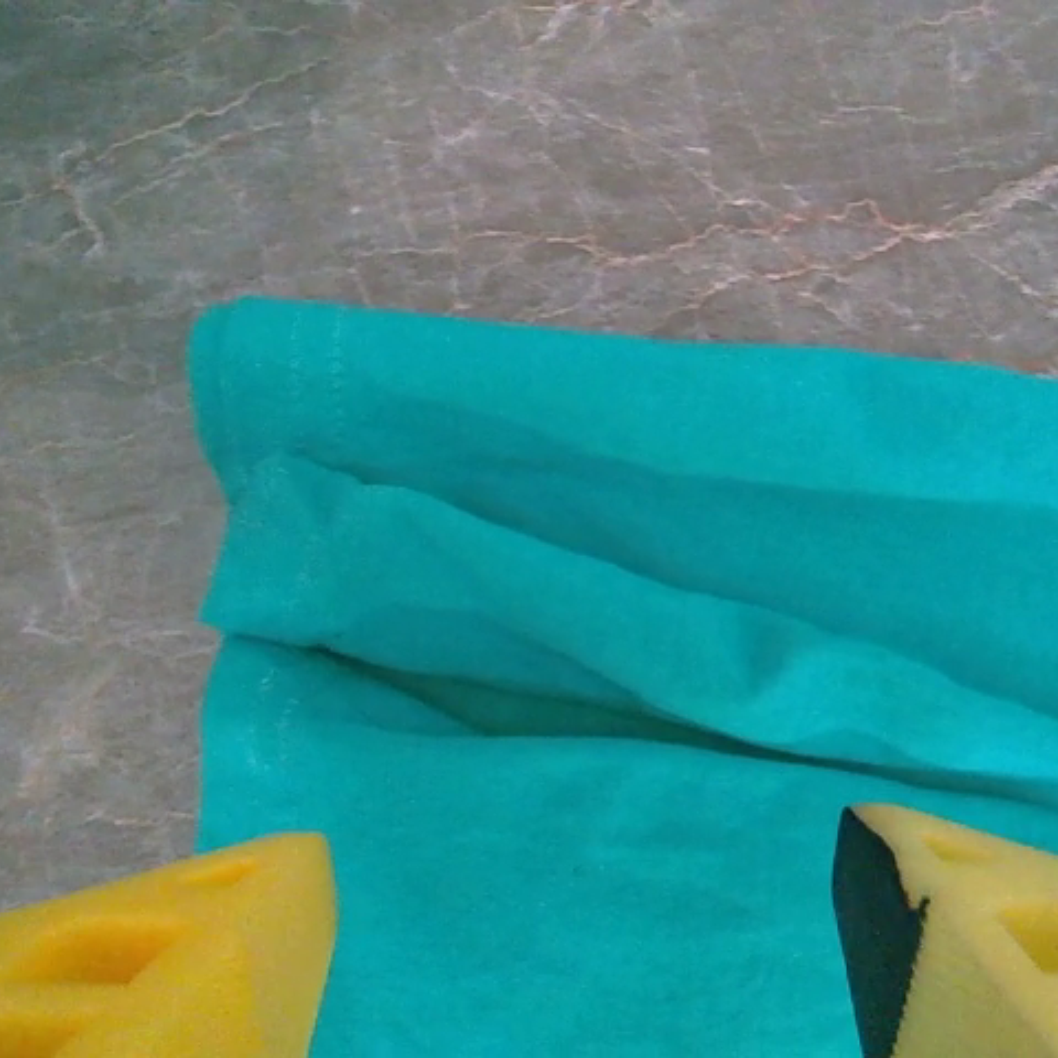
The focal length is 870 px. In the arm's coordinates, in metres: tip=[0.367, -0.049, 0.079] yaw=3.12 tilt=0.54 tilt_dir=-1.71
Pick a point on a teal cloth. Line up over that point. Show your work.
Teal cloth: at (585, 611)
Where the gripper would land: (564, 761)
Gap right in the picture: about 0.003 m
Gap up in the picture: about 0.025 m
Picture right, in the arm's axes = (cos(yaw), sin(yaw)) = (cos(3.12), sin(3.12)) = (-1.000, 0.022)
Picture up, in the arm's axes = (-sin(yaw), cos(yaw)) = (-0.022, -1.000)
Move = gap right * picture right + gap up * picture up = 0.003 * (-1.000, 0.022) + 0.025 * (-0.022, -1.000) = (-0.004, -0.025) m
Target = tip + move = (0.367, -0.049) + (-0.004, -0.025) = (0.363, -0.074) m
Length of the move = sqrt((-0.004)^2 + (-0.025)^2) = 0.025 m
Lined up to begin with (within 0.02 m)? 0.025 >= 0.02, so no
